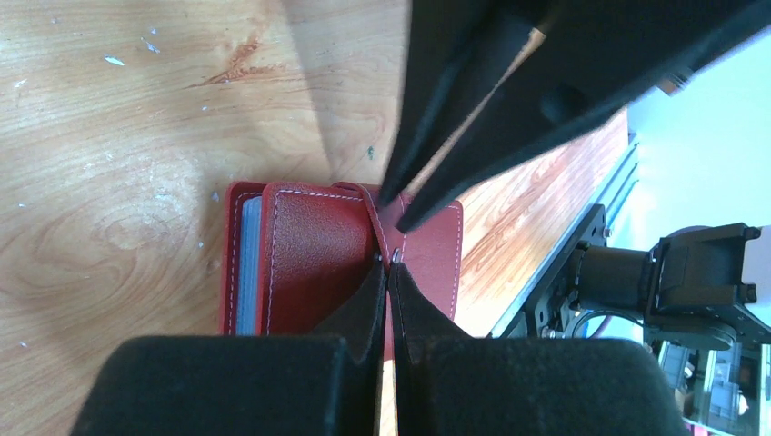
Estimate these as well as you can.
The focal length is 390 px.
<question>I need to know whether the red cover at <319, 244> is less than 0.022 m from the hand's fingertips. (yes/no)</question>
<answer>no</answer>
